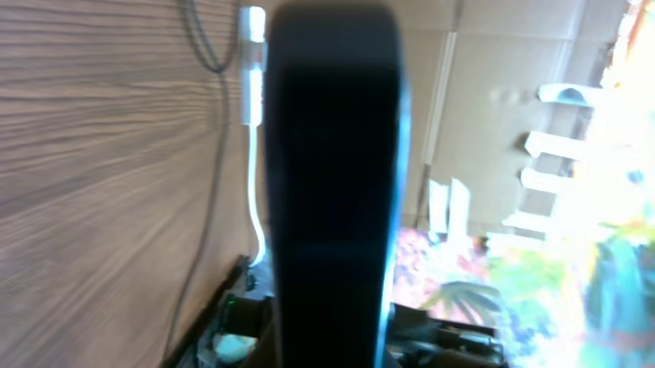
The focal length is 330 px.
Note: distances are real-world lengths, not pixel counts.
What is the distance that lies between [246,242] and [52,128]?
519 millimetres

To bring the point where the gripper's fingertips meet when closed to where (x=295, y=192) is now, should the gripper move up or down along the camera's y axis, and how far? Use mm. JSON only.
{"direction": "up", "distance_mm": 33}

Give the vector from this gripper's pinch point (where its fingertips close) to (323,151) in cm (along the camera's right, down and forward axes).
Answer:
(0.0, -3.8, -4.8)

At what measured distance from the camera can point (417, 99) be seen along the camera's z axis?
3.172 ft

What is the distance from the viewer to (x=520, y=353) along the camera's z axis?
4.031 feet

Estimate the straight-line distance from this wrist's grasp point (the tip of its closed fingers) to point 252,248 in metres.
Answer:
0.722

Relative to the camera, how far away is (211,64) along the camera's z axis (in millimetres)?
483

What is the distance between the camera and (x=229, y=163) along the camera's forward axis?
597mm

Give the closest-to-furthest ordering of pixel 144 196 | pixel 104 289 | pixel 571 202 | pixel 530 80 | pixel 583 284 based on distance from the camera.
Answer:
1. pixel 104 289
2. pixel 144 196
3. pixel 530 80
4. pixel 571 202
5. pixel 583 284

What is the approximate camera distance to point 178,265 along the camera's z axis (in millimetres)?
459

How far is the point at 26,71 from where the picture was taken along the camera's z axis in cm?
22.3

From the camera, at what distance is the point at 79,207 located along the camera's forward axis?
0.280m

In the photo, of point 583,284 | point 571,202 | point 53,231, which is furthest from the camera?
point 583,284

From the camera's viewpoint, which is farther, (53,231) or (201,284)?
(201,284)

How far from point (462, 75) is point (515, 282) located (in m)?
0.725

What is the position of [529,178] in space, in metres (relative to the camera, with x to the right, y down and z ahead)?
(0.609, -0.020, 1.000)

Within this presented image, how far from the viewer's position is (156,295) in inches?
16.16

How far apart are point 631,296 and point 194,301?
54.24 inches

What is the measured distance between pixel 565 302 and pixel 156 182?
4.369 feet

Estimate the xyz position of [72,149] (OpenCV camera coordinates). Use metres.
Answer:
(-0.206, -0.028, 0.265)

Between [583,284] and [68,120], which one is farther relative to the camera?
[583,284]

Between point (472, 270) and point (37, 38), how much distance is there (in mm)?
1209

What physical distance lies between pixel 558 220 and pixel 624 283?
13.56 inches

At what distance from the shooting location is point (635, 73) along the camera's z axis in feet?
2.901

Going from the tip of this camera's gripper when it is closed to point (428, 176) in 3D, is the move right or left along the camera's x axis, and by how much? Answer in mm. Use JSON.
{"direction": "right", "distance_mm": 312}

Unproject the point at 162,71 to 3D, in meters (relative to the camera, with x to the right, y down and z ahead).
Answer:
(-0.186, -0.128, 0.370)

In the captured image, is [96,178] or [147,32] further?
[147,32]
